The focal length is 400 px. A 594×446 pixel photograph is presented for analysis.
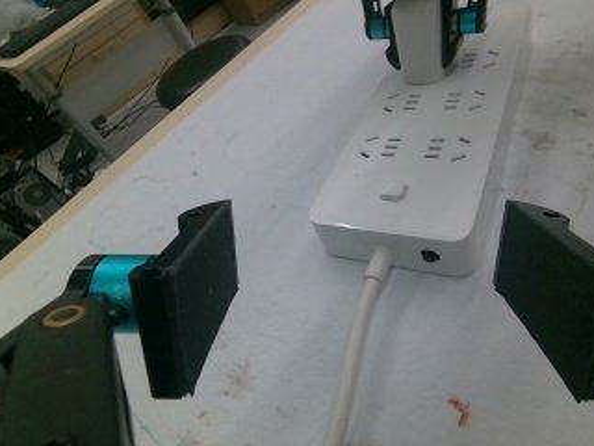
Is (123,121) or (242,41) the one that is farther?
(123,121)

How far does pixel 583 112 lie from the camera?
22.5 cm

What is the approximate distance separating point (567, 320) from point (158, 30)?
2026 mm

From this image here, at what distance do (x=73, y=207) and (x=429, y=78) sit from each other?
346 mm

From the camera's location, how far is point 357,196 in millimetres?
211

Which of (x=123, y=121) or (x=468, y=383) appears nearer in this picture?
(x=468, y=383)

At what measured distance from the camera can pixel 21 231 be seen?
1311mm

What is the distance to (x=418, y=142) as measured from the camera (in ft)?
0.722

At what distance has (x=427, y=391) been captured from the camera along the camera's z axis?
163 mm

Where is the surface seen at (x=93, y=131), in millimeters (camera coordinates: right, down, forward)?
(-776, -353, 1601)

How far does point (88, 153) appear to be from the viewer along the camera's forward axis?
1.916 m

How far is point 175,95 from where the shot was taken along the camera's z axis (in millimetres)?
1094

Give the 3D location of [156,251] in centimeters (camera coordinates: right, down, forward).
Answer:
(-10.0, 2.1, 29.7)

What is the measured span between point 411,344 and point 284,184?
151mm

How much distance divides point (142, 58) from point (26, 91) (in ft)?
3.030

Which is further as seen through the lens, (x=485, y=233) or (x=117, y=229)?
(x=117, y=229)

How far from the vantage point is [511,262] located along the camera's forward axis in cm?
9.9

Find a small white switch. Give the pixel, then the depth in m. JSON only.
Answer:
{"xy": [392, 190], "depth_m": 0.201}
